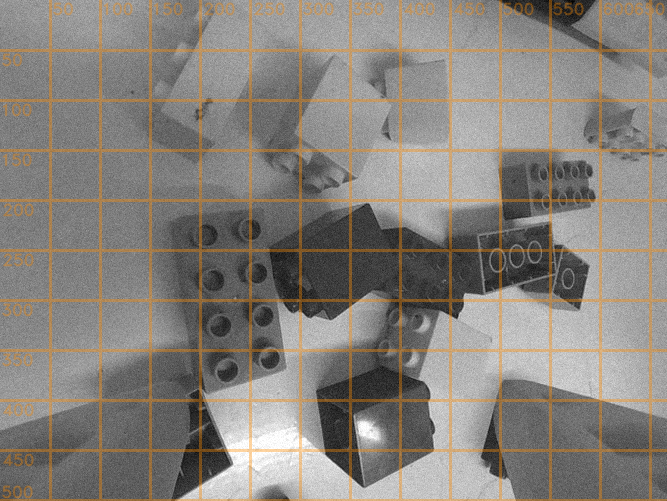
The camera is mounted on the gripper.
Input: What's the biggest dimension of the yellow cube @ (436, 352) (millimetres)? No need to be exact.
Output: 49
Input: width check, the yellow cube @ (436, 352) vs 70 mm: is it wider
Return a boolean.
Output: False
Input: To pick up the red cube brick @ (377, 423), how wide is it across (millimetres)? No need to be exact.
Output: 49
